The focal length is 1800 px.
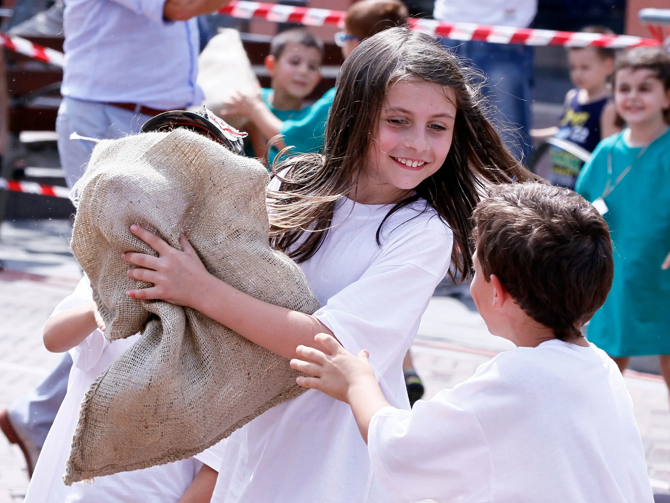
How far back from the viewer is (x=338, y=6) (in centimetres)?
2717

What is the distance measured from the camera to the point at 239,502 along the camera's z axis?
4.02m

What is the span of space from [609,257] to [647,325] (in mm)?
4730

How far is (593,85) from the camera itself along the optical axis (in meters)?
13.0

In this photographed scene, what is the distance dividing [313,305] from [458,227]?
62 centimetres

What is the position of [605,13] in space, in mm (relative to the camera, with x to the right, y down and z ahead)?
(5219, -4587, 34644)

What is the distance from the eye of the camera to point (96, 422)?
334cm

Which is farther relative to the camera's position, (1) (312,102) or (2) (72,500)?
(1) (312,102)

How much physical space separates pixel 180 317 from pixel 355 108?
106 centimetres

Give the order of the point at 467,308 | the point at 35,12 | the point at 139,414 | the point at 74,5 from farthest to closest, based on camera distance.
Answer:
the point at 35,12 → the point at 467,308 → the point at 74,5 → the point at 139,414

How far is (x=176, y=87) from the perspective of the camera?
327 inches

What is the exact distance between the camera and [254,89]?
30.2 feet

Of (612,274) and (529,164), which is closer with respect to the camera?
(612,274)

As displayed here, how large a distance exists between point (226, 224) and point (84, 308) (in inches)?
34.6

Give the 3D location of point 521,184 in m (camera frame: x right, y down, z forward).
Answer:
(0.39, -0.14, 3.72)

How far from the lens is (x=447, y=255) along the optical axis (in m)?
4.03

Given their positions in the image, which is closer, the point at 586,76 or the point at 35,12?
the point at 586,76

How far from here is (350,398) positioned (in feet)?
11.4

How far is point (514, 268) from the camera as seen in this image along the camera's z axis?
3.39 meters

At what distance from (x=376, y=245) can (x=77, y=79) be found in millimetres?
4364

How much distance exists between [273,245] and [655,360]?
22.1 feet

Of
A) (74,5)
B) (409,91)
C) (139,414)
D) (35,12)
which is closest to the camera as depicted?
(139,414)

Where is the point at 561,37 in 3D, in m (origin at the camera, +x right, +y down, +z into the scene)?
(1.54, -1.46, 12.22)
